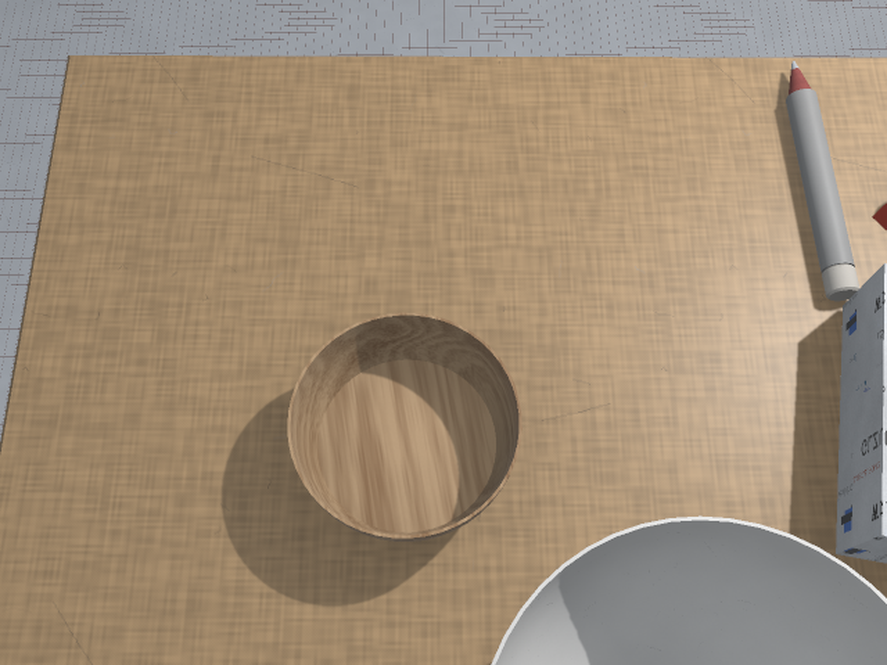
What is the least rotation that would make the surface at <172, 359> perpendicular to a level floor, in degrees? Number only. 90
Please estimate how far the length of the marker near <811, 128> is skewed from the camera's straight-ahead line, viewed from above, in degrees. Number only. 3
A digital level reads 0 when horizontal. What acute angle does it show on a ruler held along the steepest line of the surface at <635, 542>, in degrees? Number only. 79
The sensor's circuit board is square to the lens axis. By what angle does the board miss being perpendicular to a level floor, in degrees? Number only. 68
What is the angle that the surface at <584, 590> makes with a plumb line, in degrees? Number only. 25
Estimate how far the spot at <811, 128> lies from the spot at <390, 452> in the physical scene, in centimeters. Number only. 24.5
